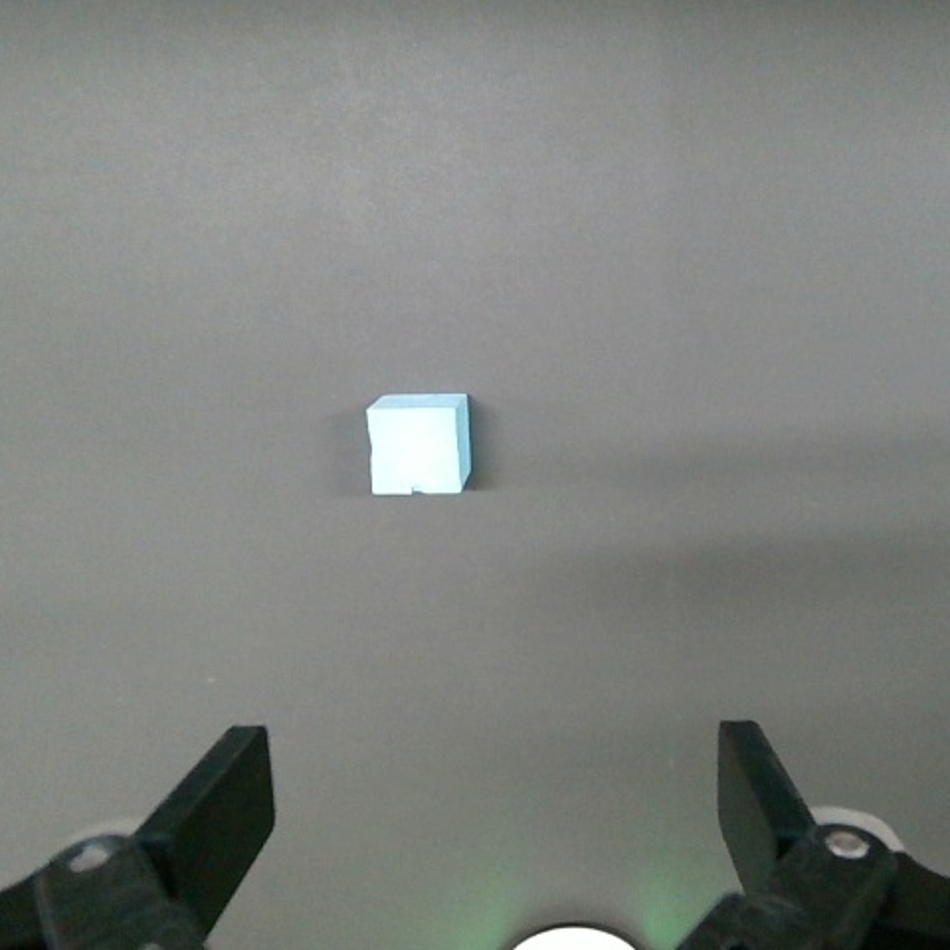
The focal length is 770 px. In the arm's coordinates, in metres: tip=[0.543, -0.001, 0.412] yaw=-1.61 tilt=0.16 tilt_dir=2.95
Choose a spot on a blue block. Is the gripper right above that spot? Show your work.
Blue block: pixel (418, 430)
Spot straight below the gripper: (545, 432)
Error right in the picture: about -0.081 m
Error up in the picture: about 0.015 m
Picture right, in the arm's axes = (cos(yaw), sin(yaw)) = (cos(-1.61), sin(-1.61)) = (-0.039, -0.999)
Picture up, in the arm's axes = (-sin(yaw), cos(yaw)) = (0.999, -0.039)
Move = error right * picture right + error up * picture up = -0.081 * (-0.039, -0.999) + 0.015 * (0.999, -0.039) = (0.018, 0.080) m
Target = tip + move = (0.543, -0.001) + (0.018, 0.080) = (0.561, 0.079) m
Distance to move = sqrt(0.018^2 + 0.080^2) = 0.082 m
Lined up (within 0.02 m)? 0.082 >= 0.02, so no
